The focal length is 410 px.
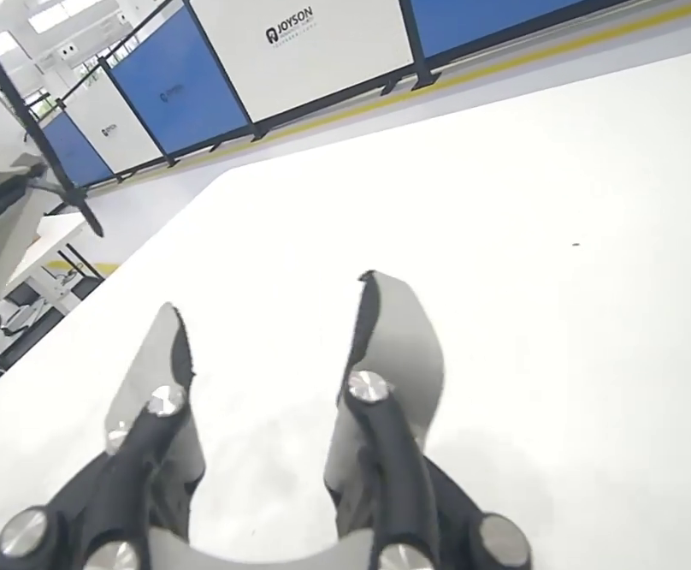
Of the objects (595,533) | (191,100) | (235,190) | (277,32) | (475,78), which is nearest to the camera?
(595,533)

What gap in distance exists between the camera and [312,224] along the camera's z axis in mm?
399

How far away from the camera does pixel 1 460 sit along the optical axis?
0.294 meters

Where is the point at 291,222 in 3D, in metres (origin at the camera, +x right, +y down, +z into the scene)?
(-0.059, -0.066, 0.421)

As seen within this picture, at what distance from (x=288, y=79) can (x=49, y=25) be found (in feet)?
13.866

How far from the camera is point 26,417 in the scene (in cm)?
33.2

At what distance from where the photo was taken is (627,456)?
16.6 centimetres

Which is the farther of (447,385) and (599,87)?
(599,87)

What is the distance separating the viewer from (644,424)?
173 millimetres

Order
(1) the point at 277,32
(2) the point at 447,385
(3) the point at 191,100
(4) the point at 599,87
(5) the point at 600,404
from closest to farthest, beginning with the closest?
(5) the point at 600,404, (2) the point at 447,385, (4) the point at 599,87, (1) the point at 277,32, (3) the point at 191,100

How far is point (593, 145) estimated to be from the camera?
1.049ft

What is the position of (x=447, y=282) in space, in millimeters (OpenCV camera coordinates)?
(64, 0, 269)

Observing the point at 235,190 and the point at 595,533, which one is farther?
the point at 235,190

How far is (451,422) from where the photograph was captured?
19.7 centimetres

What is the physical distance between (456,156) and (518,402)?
0.259 m

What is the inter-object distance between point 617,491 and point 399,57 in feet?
8.113

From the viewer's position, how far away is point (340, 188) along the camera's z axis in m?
0.435

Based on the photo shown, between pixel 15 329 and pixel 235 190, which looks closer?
pixel 235 190

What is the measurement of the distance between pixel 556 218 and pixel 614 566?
0.197 m

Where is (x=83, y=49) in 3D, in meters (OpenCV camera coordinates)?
(-3.357, -3.052, 4.603)

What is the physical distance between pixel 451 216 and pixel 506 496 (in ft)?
0.681

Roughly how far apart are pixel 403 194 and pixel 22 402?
455 mm

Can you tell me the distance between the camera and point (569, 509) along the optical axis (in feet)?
0.516
